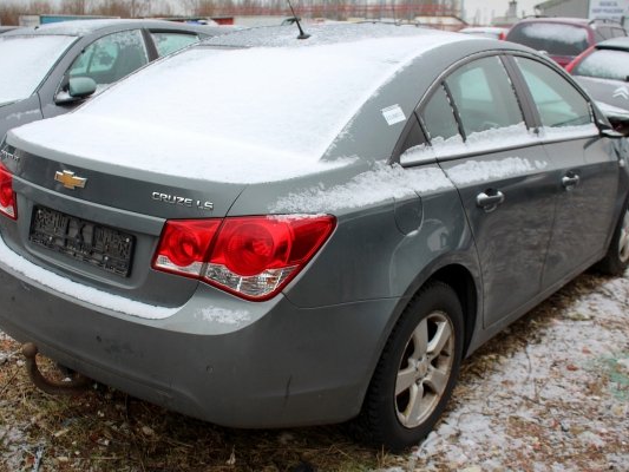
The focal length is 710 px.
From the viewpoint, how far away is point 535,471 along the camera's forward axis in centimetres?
265

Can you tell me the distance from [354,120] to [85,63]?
11.0 feet

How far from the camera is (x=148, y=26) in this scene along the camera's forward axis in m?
5.83

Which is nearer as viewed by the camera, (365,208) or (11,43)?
(365,208)

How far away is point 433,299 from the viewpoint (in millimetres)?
2600

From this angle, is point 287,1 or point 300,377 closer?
point 300,377

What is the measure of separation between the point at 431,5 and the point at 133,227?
136ft

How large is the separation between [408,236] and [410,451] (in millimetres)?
889

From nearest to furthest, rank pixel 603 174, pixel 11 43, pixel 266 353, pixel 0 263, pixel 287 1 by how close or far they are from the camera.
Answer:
1. pixel 266 353
2. pixel 0 263
3. pixel 287 1
4. pixel 603 174
5. pixel 11 43

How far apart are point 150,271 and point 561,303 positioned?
2960 millimetres

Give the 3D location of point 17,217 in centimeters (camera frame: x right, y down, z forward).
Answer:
(-108, -7, 256)

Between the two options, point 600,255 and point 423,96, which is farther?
point 600,255

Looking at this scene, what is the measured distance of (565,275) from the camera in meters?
3.84

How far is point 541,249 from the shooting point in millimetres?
3366

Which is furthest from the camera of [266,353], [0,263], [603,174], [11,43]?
[11,43]

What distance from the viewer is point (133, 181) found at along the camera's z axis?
2181 millimetres

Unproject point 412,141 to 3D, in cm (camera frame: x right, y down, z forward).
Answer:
(36, -35, 259)

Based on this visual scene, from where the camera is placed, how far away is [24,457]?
2.62m

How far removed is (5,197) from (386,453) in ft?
5.61

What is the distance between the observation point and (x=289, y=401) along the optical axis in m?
2.19

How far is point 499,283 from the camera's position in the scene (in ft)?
10.1

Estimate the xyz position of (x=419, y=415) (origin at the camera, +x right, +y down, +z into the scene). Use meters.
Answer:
(0.41, 0.70, 2.76)

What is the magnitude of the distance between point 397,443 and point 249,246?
1.06 metres
